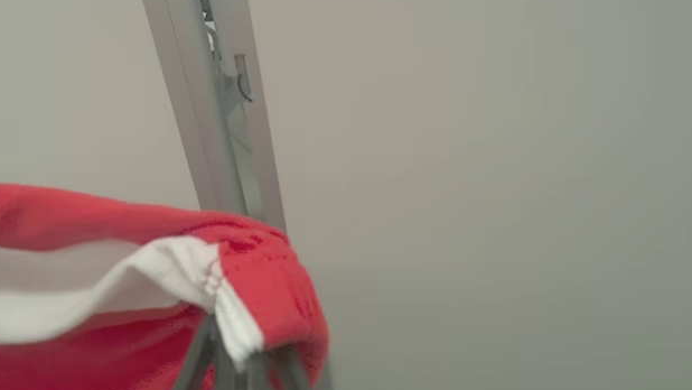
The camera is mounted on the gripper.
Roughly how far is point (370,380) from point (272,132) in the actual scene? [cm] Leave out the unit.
25.2
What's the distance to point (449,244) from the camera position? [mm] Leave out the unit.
440
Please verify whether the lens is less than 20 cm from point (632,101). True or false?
False.
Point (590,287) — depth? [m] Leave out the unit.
0.424
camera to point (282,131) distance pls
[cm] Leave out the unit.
43.3
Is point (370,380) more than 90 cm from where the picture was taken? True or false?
False.
